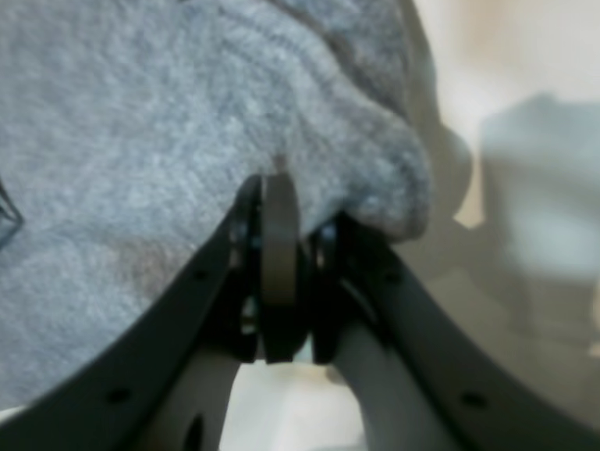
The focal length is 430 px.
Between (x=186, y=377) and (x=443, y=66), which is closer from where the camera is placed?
(x=186, y=377)

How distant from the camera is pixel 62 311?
0.521 ft

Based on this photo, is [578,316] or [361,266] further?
[578,316]

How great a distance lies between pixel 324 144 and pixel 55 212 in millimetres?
107

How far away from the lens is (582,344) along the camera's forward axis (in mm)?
127

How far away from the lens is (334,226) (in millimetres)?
98

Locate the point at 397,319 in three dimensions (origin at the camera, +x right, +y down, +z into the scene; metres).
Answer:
(0.016, 0.016, 0.071)

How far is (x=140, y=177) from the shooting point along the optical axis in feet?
0.454

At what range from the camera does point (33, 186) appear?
0.493 ft

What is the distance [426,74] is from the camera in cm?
11.3

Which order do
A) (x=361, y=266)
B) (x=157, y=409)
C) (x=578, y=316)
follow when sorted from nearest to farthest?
(x=157, y=409) < (x=361, y=266) < (x=578, y=316)

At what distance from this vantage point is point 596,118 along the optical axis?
107 millimetres

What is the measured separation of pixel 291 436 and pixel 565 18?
6.38 inches

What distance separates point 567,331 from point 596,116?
62mm

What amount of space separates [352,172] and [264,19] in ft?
0.145

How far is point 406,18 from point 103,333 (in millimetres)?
144

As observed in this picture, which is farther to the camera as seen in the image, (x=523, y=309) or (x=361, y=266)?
(x=523, y=309)

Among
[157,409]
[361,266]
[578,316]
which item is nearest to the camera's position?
[157,409]

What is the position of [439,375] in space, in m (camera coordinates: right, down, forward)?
(0.020, 0.021, 0.059)

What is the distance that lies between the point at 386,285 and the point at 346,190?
26 millimetres

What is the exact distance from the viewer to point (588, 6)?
0.101 m

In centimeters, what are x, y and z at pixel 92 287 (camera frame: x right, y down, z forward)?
(-7.4, 2.2, 15.0)

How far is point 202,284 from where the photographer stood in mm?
80
